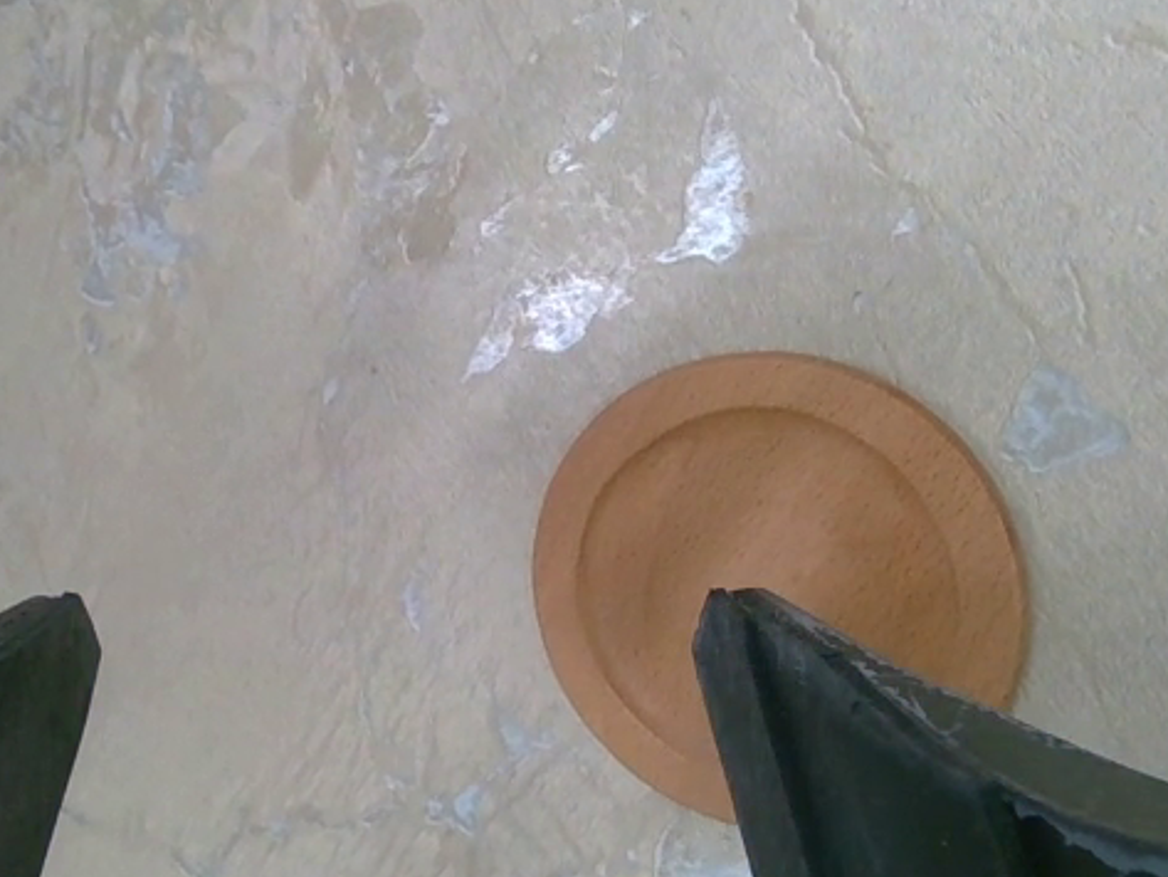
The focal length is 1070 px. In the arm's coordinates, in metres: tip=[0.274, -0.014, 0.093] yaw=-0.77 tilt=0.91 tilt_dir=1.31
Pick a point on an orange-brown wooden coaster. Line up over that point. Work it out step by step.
Orange-brown wooden coaster: pixel (776, 554)
Where the gripper would land: (610, 544)
Gap right in the image: about 0.033 m
Gap up in the image: about 0.001 m
Image right, in the arm's axes = (cos(yaw), sin(yaw)) = (cos(-0.77), sin(-0.77)) = (0.718, -0.696)
Image up, in the arm's axes = (-sin(yaw), cos(yaw)) = (0.696, 0.718)
Move = gap right * image right + gap up * image up = 0.033 * (0.718, -0.696) + 0.001 * (0.696, 0.718) = (0.024, -0.022) m
Target = tip + move = (0.274, -0.014) + (0.024, -0.022) = (0.298, -0.036) m
Length of the move = sqrt(0.024^2 + (-0.022)^2) = 0.033 m
Lined up to begin with (within 0.02 m)? 0.033 >= 0.02, so no
